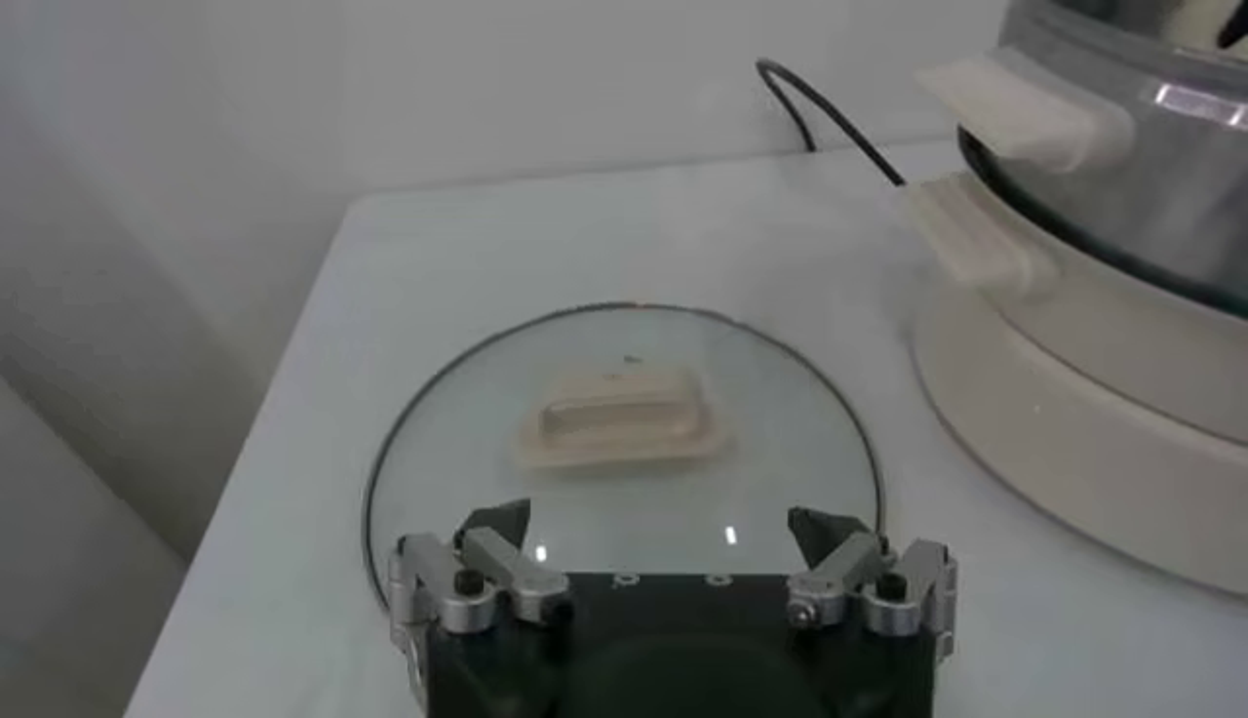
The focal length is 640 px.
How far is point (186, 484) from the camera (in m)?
0.803
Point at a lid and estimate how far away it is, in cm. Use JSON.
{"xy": [626, 377], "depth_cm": 33.5}
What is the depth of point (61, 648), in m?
0.564
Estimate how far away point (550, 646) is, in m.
0.138
